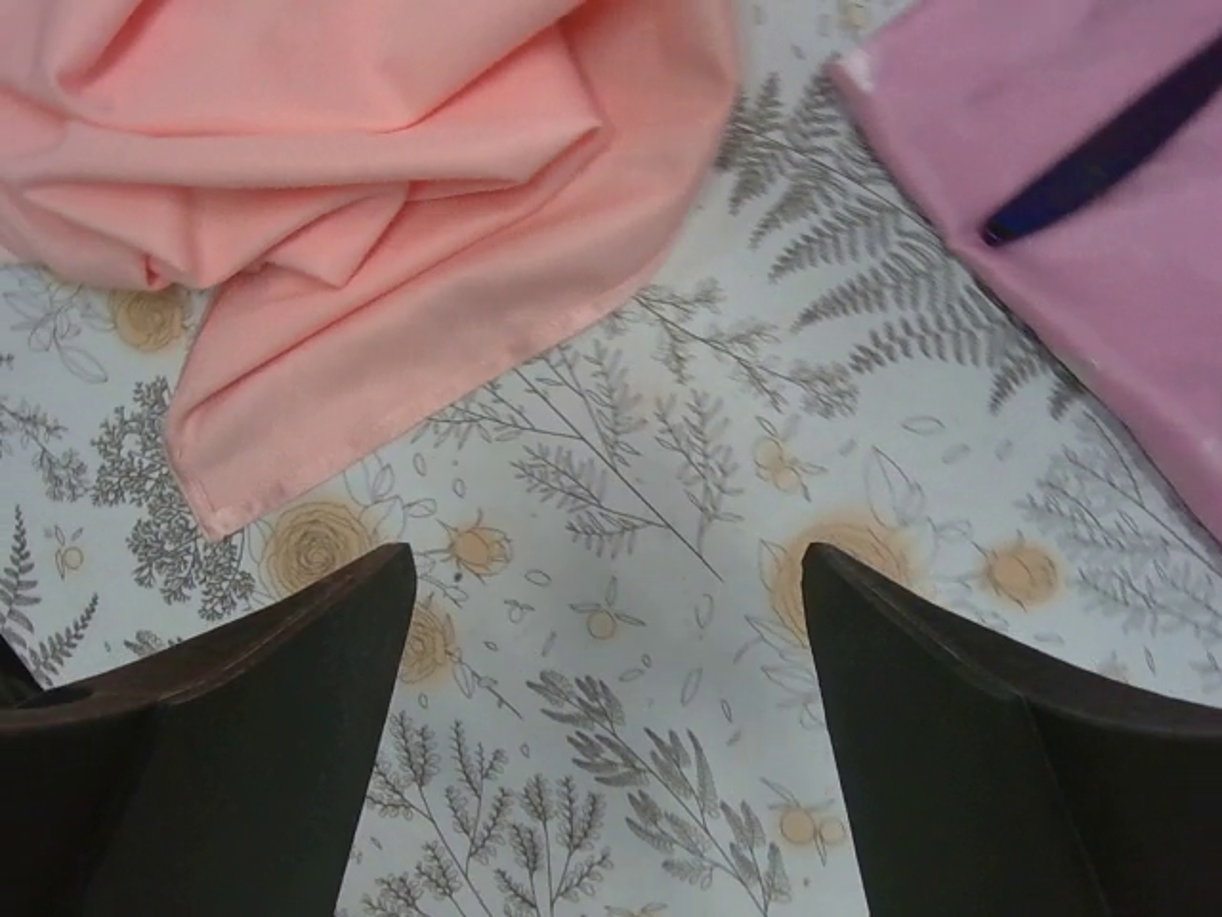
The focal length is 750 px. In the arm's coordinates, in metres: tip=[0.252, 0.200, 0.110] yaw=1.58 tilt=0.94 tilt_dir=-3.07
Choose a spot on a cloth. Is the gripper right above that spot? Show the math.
Cloth: at (426, 144)
Where the gripper would land: (635, 545)
Offset right in the picture: about -0.056 m
Offset up in the picture: about 0.114 m
Picture right, in the arm's axes = (cos(yaw), sin(yaw)) = (cos(1.58), sin(1.58)) = (-0.009, 1.000)
Picture up, in the arm's axes = (-sin(yaw), cos(yaw)) = (-1.000, -0.009)
Move = offset right * picture right + offset up * picture up = -0.056 * (-0.009, 1.000) + 0.114 * (-1.000, -0.009) = (-0.113, -0.057) m
Target = tip + move = (0.252, 0.200) + (-0.113, -0.057) = (0.139, 0.143) m
Length of the move = sqrt((-0.113)^2 + (-0.057)^2) = 0.127 m
Lined up (within 0.02 m)? 0.127 >= 0.02, so no
